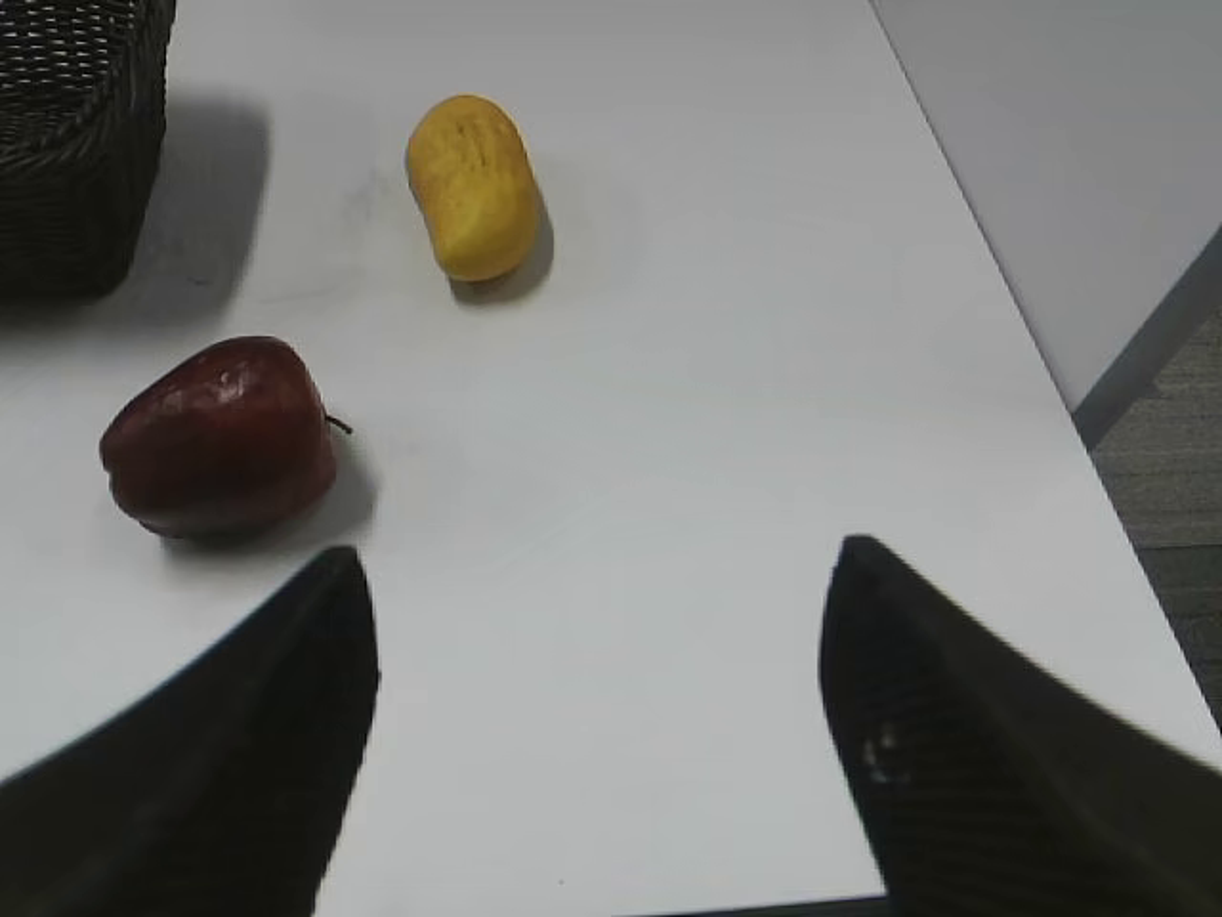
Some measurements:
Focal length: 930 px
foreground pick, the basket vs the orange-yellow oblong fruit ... The basket
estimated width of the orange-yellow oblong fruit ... 56 millimetres
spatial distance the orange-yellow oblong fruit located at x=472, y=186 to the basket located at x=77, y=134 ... 161 millimetres
